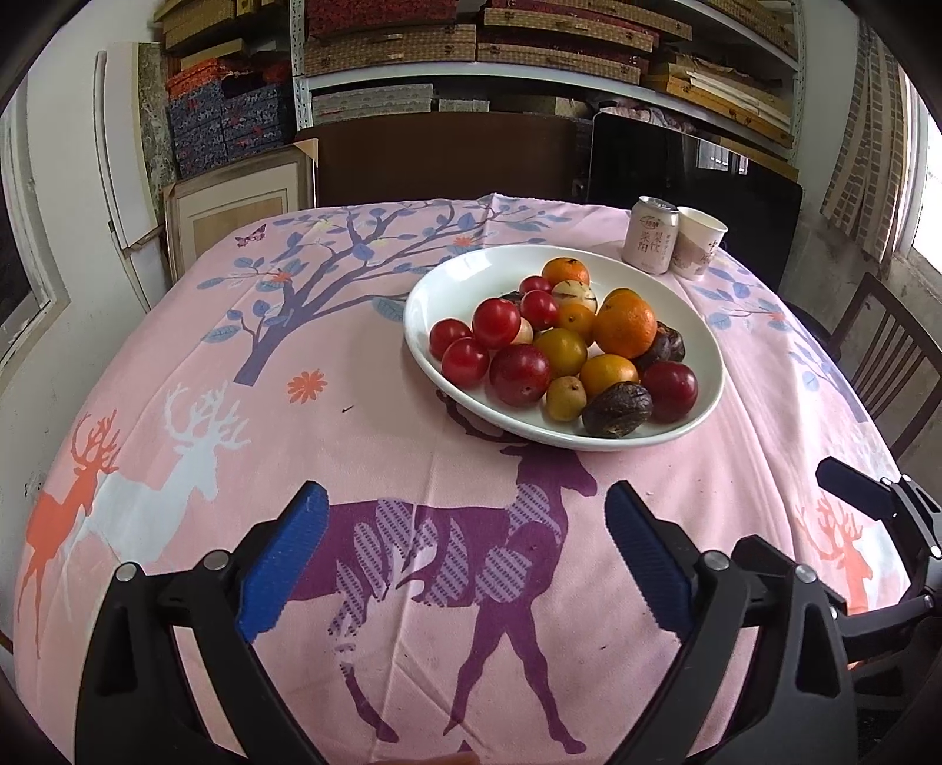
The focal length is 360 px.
- Which direction, right or left in the image, do you nudge the paper cup to move it nearer the red tomato at (495, 322)?
- Left.
- Left or right: which direction should I push the paper cup to widen its gap from the photo's centre line?
- Right.
- If the arm drove the camera straight at either of the red tomato at (495, 322) or the paper cup at the same speed, which would leave less time to stop before impact?
- The red tomato.
